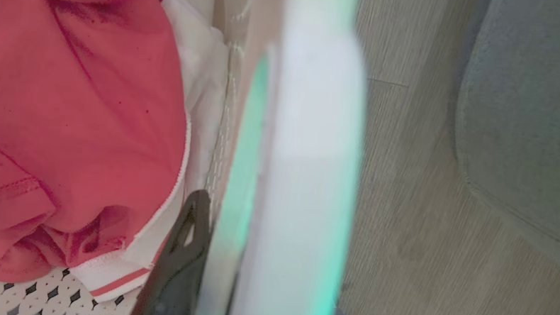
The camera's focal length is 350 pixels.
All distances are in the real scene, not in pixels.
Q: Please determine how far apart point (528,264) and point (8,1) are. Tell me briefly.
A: The distance from point (528,264) to point (8,1) is 61.4 centimeters.
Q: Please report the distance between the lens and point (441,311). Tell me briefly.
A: The photo places point (441,311) at a depth of 51.9 centimeters.
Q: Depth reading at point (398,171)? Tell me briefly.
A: The range from the camera to point (398,171) is 43.9 centimeters.
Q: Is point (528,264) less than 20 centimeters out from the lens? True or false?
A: false
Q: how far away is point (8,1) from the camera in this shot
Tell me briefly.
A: The camera is separated from point (8,1) by 13.5 centimeters.
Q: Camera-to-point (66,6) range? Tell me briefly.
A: Point (66,6) is at a depth of 14.5 centimeters.
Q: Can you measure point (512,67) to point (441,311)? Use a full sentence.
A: The direct distance between point (512,67) and point (441,311) works out to 38.9 centimeters.
